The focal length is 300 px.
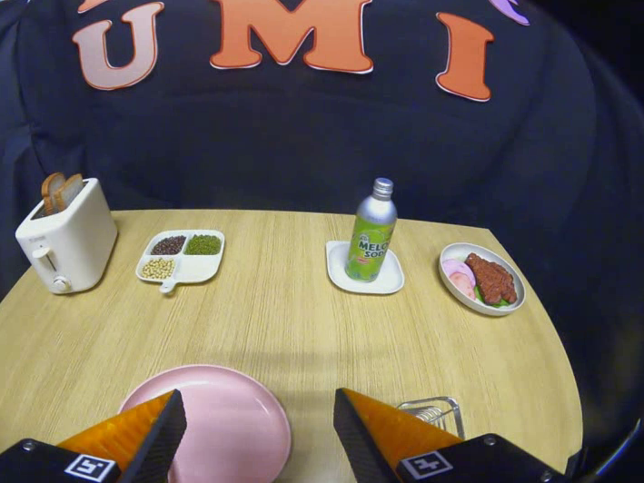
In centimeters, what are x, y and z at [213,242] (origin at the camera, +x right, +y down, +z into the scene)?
(-20.1, 0.0, 52.8)

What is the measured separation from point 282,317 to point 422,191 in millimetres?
532

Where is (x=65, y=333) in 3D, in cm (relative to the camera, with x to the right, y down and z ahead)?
(-38.7, 15.3, 30.9)

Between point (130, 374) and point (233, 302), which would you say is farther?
point (233, 302)

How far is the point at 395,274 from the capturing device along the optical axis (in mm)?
525

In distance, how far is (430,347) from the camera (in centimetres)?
40.1

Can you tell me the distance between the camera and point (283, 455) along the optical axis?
231 millimetres

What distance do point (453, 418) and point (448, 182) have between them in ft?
2.04

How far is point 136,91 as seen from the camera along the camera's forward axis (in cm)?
52.5

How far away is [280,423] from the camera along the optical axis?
26.3 centimetres

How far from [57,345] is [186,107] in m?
0.62

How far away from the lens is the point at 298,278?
0.50m

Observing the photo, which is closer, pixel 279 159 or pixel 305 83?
pixel 305 83

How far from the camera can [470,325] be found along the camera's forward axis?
0.44m

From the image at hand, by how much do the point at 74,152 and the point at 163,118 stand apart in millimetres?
324

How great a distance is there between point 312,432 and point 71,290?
1.518 ft

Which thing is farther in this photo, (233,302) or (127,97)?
(127,97)

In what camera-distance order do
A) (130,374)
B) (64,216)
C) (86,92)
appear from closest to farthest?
(130,374) → (64,216) → (86,92)

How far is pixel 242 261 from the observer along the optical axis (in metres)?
0.52

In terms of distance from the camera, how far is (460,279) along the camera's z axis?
51.0 cm

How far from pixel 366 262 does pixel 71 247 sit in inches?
18.69

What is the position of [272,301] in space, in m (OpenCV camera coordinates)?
(-0.074, 0.106, 0.442)

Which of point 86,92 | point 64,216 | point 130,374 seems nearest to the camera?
point 130,374
